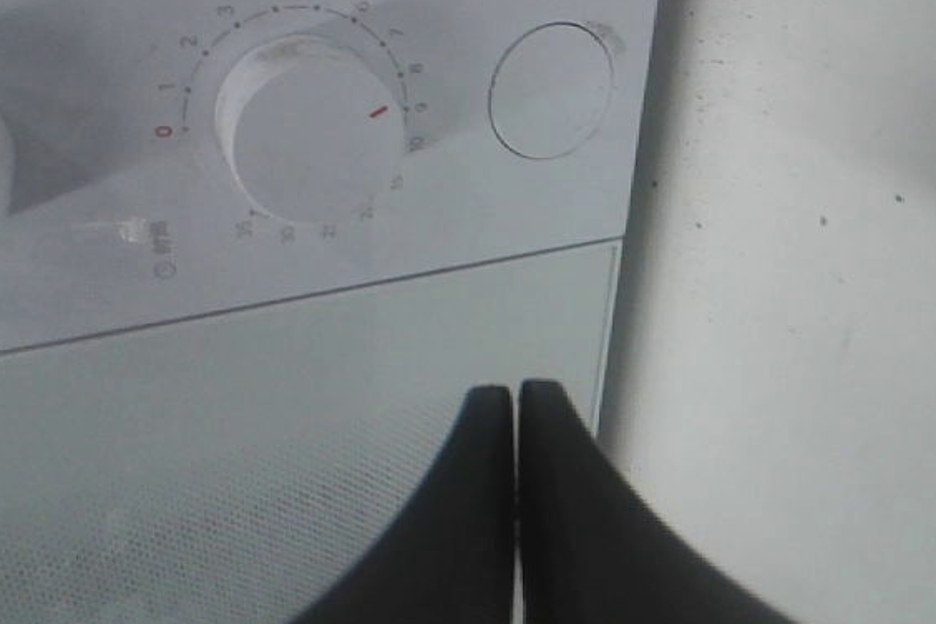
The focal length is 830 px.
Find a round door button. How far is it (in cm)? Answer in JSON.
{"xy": [550, 88], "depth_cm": 20.3}
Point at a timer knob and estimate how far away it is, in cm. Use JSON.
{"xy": [306, 128], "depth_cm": 16.6}
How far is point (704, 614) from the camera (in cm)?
6.6
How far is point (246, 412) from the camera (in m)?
0.209
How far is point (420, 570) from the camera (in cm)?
7.4
